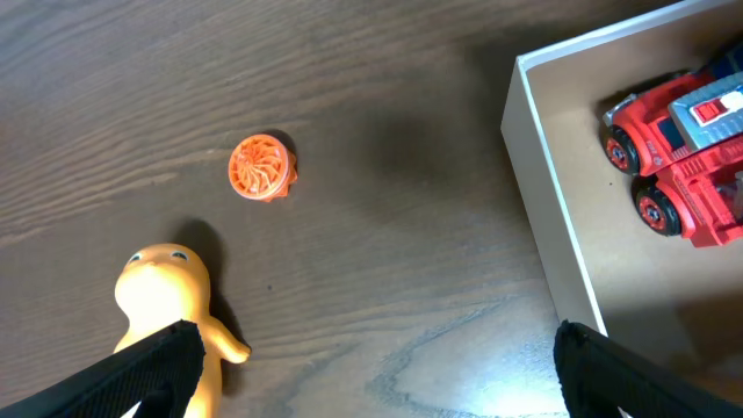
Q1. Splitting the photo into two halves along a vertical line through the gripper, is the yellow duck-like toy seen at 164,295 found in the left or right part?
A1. left

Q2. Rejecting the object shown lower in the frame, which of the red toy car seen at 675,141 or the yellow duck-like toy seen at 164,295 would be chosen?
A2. the red toy car

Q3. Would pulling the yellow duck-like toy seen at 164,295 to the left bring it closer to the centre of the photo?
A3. no

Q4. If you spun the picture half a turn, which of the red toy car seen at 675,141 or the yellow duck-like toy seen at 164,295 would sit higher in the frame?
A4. the yellow duck-like toy

